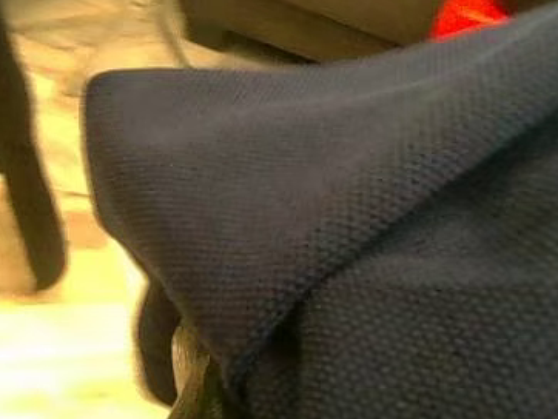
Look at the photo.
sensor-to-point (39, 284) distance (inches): 38.3
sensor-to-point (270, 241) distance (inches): 2.5
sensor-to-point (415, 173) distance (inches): 2.5
